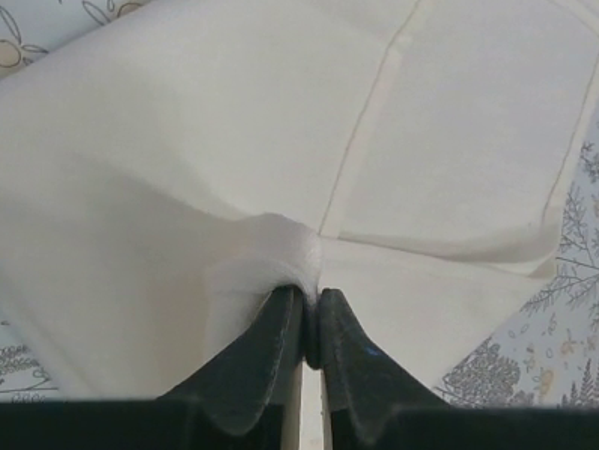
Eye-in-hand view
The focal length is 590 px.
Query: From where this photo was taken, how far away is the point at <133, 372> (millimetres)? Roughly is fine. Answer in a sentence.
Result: The point at <133, 372> has a depth from the camera of 213 millimeters.
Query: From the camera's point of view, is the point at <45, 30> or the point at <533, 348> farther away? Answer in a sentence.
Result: Of the pair the point at <533, 348> and the point at <45, 30>, the one farther out is the point at <533, 348>.
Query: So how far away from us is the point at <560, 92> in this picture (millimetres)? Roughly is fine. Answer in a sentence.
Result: The camera is separated from the point at <560, 92> by 320 millimeters.
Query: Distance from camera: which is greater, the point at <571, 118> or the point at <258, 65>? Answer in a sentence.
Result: Ranking the point at <571, 118> and the point at <258, 65> by depth, the farther comes out as the point at <571, 118>.
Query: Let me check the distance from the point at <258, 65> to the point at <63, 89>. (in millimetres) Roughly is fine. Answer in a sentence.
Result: Measured in 3D, the distance from the point at <258, 65> to the point at <63, 89> is 69 millimeters.
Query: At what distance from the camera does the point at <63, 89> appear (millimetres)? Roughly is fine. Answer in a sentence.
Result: The distance between the lens and the point at <63, 89> is 179 millimeters.
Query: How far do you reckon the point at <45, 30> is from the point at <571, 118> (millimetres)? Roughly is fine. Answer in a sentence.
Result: Measured in 3D, the distance from the point at <45, 30> to the point at <571, 118> is 276 millimeters.
